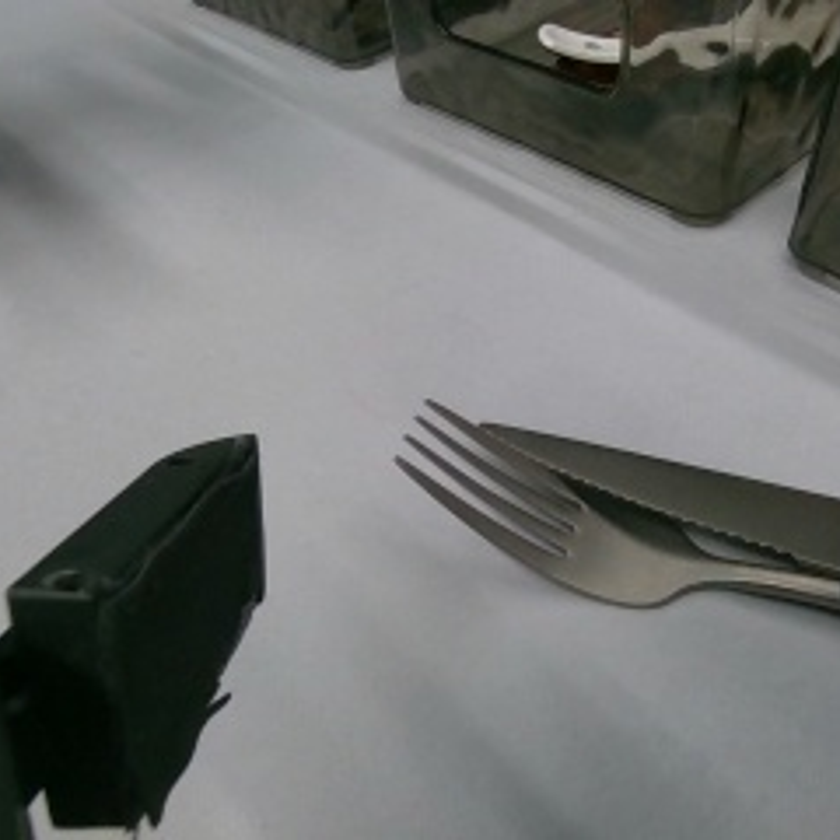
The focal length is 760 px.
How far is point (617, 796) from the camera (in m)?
0.127
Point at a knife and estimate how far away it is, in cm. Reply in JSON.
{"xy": [782, 519], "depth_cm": 15.0}
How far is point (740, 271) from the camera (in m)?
0.212
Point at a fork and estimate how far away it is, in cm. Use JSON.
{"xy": [596, 544], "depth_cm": 15.6}
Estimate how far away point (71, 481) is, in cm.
18.6
